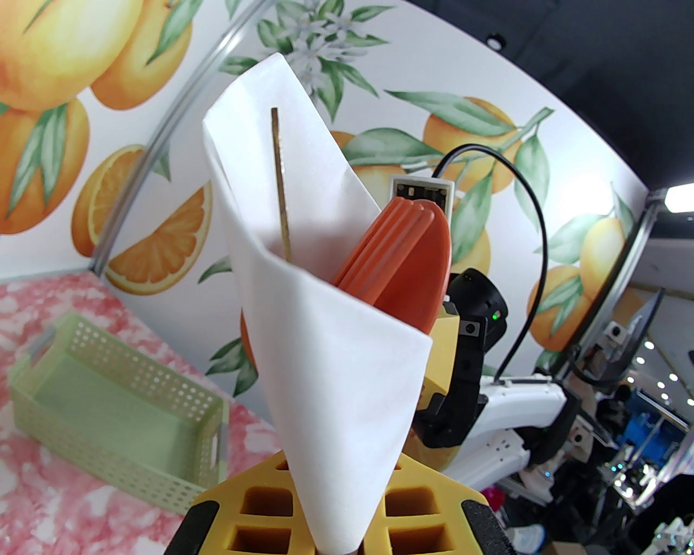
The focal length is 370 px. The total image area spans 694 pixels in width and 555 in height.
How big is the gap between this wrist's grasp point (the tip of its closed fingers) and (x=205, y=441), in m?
0.481

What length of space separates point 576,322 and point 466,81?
563mm

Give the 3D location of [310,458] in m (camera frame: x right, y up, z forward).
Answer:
(-0.003, -0.023, 0.043)

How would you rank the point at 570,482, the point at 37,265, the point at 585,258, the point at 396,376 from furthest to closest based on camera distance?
the point at 570,482
the point at 585,258
the point at 37,265
the point at 396,376

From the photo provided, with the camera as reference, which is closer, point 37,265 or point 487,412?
point 487,412

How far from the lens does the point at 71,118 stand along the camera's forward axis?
443 mm

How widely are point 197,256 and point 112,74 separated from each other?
426 millimetres

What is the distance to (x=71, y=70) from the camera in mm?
374

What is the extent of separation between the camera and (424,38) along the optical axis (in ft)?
2.092

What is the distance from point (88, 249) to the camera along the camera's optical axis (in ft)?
2.314

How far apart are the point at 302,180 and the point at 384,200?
2.065 feet

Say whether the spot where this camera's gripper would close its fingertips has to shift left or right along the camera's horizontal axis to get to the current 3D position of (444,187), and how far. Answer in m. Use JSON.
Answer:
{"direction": "right", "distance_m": 0.068}

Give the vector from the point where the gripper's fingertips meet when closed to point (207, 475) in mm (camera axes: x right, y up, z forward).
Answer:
(-166, -210, 311)

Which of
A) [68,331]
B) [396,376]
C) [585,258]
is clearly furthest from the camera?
[585,258]

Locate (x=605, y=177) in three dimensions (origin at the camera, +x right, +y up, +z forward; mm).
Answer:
(600, 227, 620)

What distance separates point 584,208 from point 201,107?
2.843ft

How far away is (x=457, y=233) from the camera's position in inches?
26.57

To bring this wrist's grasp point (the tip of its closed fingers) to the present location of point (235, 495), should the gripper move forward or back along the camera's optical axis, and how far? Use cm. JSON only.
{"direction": "back", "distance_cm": 2.9}

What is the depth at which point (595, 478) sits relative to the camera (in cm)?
229.5

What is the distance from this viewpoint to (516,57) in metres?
2.777

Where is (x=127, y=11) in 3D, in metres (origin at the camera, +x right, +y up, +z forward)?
(-0.348, 0.442, 0.385)

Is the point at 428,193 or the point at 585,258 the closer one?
the point at 428,193

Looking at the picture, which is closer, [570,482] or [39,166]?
[39,166]

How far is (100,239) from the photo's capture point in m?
0.727

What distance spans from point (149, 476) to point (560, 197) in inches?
33.19

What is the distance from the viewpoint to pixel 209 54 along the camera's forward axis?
0.659m

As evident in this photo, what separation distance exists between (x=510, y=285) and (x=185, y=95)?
800 mm
